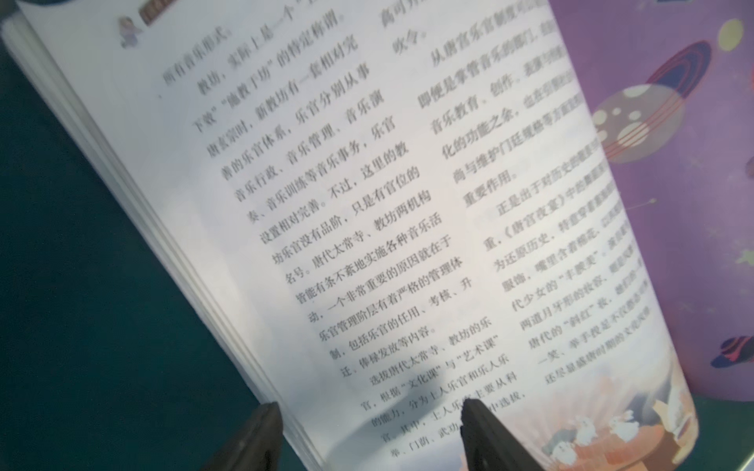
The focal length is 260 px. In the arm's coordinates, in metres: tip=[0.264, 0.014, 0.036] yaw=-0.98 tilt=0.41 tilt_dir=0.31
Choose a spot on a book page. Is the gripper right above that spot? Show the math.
Book page: at (362, 157)
Going straight down, the gripper lands at: (370, 374)
Error right in the image: about -0.004 m
Error up in the image: about 0.077 m
Image right, in the arm's axes = (cos(yaw), sin(yaw)) = (cos(-0.98), sin(-0.98)) = (0.557, -0.830)
Image up, in the arm's axes = (-sin(yaw), cos(yaw)) = (0.830, 0.557)
Move = error right * image right + error up * image up = -0.004 * (0.557, -0.830) + 0.077 * (0.830, 0.557) = (0.062, 0.046) m
Target = tip + move = (0.264, 0.014) + (0.062, 0.046) = (0.326, 0.060) m
Length of the move = sqrt(0.062^2 + 0.046^2) = 0.077 m
Lined up (within 0.02 m)? 0.077 >= 0.02, so no
